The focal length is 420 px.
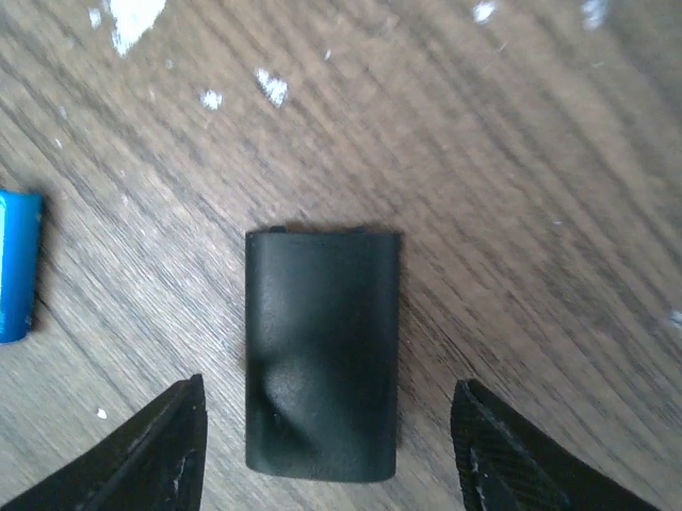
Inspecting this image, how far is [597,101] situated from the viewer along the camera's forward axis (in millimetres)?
93

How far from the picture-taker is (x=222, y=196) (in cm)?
10.9

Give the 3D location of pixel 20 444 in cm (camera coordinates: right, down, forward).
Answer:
(-10.0, 6.0, 13.0)

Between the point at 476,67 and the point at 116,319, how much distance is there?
4.60 inches

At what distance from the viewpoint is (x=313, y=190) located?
0.106m

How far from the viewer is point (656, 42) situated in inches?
3.55

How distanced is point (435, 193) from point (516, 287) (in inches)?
1.20

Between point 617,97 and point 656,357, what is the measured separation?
6.2 centimetres

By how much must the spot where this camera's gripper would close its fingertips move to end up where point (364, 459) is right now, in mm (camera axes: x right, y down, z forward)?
(5, 16, 7)

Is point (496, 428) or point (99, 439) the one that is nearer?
point (496, 428)

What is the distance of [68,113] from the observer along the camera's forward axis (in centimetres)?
11.3

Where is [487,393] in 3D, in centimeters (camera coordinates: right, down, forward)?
(2.9, 2.7, 8.2)

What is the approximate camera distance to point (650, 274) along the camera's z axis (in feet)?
0.315

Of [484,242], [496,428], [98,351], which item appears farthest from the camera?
[98,351]

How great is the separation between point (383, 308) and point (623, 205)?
61 mm

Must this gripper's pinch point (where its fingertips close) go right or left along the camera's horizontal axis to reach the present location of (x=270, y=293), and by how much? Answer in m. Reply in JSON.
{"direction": "left", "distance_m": 0.019}

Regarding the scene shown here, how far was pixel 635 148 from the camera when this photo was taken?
0.093 meters

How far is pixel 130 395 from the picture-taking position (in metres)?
0.121

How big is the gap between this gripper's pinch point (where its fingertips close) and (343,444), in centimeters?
1.5

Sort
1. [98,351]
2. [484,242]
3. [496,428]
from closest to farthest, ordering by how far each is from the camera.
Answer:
[496,428] < [484,242] < [98,351]

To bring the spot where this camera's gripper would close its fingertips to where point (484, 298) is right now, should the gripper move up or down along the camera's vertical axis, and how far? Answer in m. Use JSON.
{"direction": "up", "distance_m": 0.024}

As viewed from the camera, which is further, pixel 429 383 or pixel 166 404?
pixel 429 383

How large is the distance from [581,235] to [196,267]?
0.320 feet

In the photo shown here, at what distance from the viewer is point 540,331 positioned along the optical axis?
10.1 centimetres

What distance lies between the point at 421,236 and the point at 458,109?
0.031 metres

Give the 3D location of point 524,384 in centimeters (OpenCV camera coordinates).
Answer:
(4.7, 3.2, 10.4)

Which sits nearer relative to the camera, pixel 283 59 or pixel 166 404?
pixel 166 404
